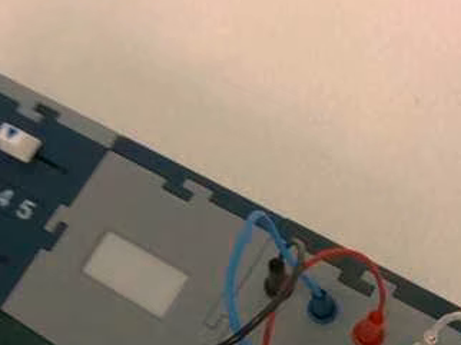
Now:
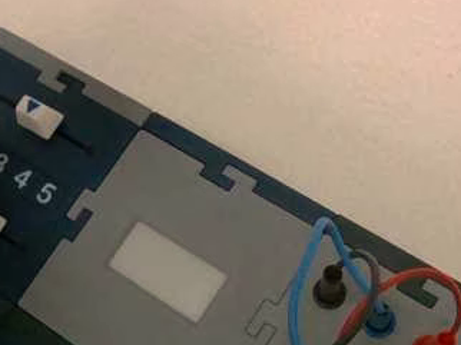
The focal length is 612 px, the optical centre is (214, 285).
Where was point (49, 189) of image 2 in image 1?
[28, 206]
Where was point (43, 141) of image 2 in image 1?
[23, 163]
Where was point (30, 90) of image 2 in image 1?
[10, 119]
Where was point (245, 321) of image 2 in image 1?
[205, 314]
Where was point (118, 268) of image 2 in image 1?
[91, 273]
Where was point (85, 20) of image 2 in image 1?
[61, 60]
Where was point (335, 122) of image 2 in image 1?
[290, 142]
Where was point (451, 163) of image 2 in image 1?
[396, 175]
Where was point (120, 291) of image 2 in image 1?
[93, 293]
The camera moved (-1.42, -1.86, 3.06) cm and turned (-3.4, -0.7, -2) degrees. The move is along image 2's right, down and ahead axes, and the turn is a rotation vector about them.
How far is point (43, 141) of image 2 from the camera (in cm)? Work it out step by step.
Match in image 1: (23, 163)
Lens distortion: small
Without the rotation = (23, 163) rotated by (3.4, 0.7, 2) degrees = (34, 119)
Shift in y = 119 - 141 = -22 px
Pixels from centre = 119 - 285 = -166 px
Depth = (focal length × move down - pixels from centre × move ahead) / shift = (612 × (-1.86) - (-166) × 3.06) / (-22) = (-1138.32 - (-507.96)) / (-22) = -630.36 / (-22) = 28.7 cm
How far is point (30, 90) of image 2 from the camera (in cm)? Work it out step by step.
Match in image 1: (10, 119)
Lens distortion: small
Without the rotation = (10, 119) rotated by (3.4, 0.7, 2) degrees = (21, 73)
Shift in y = 73 - 90 = -17 px
Pixels from centre = 73 - 285 = -212 px
Depth = (focal length × move down - pixels from centre × move ahead) / shift = (612 × (-1.86) - (-212) × 3.06) / (-17) = (-1138.32 - (-648.72)) / (-17) = -489.6 / (-17) = 28.8 cm
